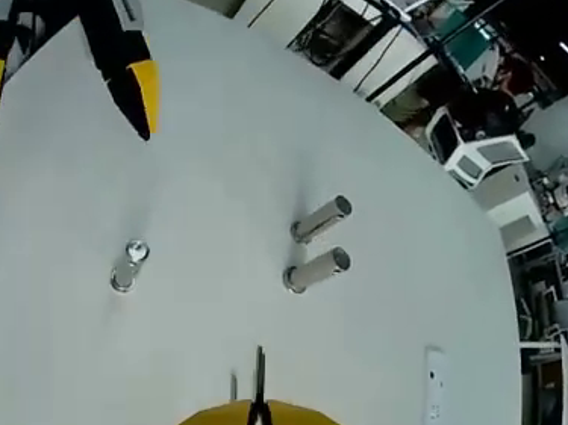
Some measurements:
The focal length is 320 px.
Operator: Which is closer to where the photo was taken from, point x=335, y=141 or point x=235, y=194?
(A) point x=235, y=194
(B) point x=335, y=141
Robot: A
Operator: Depth estimate for point x=343, y=279, please.
(A) 76.9 cm
(B) 50.8 cm
(C) 33.5 cm
(D) 116.4 cm
Robot: C
Operator: What distance is point x=271, y=170 from the camera at?
(A) 19.5 cm
(B) 34.3 cm
Robot: B
